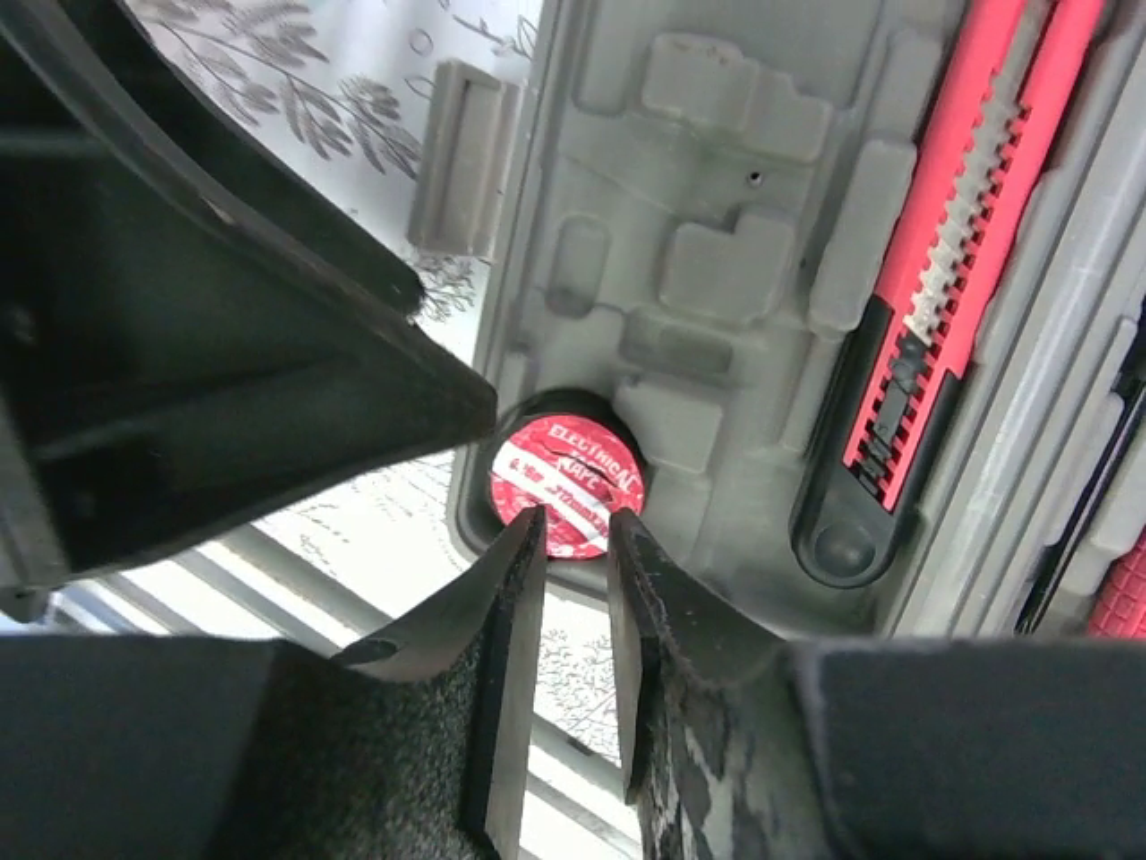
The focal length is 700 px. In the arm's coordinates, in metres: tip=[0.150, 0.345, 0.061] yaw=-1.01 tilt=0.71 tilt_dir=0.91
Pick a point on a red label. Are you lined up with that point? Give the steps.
Red label: at (566, 464)
Going straight down, the gripper lands at: (613, 485)
Offset right in the image ≈ -0.013 m
Offset up in the image ≈ 0.004 m
Image right, in the arm's axes = (cos(yaw), sin(yaw)) = (cos(-1.01), sin(-1.01)) = (0.532, -0.847)
Image up, in the arm's axes = (-sin(yaw), cos(yaw)) = (0.847, 0.532)
Move = offset right × image right + offset up × image up = -0.013 × (0.532, -0.847) + 0.004 × (0.847, 0.532) = (-0.004, 0.013) m
Target = tip + move = (0.150, 0.345) + (-0.004, 0.013) = (0.146, 0.358) m
Distance to move = √((-0.004)² + 0.013²) = 0.014 m
Lined up (within 0.02 m)? 0.014 < 0.02, so yes
